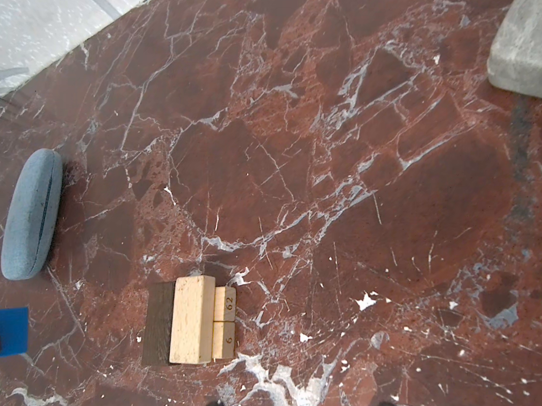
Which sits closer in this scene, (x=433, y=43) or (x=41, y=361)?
(x=433, y=43)

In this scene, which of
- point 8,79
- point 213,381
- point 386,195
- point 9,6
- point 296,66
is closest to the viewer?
point 386,195

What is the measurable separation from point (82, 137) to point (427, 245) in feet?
1.509

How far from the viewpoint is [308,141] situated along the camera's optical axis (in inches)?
10.62

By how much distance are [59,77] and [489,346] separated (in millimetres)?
657

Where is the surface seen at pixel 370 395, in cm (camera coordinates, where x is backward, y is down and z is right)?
(-18.8, 11.1, 6.1)

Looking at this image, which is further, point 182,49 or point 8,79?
point 8,79

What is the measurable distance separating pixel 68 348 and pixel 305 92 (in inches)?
13.77

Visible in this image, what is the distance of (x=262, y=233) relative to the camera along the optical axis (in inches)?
10.55

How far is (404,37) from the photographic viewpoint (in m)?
0.249

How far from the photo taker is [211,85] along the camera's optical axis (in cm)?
35.6

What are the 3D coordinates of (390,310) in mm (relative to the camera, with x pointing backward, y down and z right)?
(-197, 64, 76)

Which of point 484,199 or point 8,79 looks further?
point 8,79

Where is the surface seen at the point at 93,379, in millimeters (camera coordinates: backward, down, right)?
(-326, 164, -174)

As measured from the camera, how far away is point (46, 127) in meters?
0.540

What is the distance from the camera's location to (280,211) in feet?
0.867

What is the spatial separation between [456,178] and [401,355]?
0.109m

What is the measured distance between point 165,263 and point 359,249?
7.49 inches

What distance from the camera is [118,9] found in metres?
0.545

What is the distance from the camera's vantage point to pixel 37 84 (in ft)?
1.993

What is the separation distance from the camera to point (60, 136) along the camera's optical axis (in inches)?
19.96

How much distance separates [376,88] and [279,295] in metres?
0.164

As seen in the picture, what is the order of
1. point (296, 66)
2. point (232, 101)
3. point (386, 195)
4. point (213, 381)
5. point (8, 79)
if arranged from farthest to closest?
1. point (8, 79)
2. point (232, 101)
3. point (296, 66)
4. point (213, 381)
5. point (386, 195)
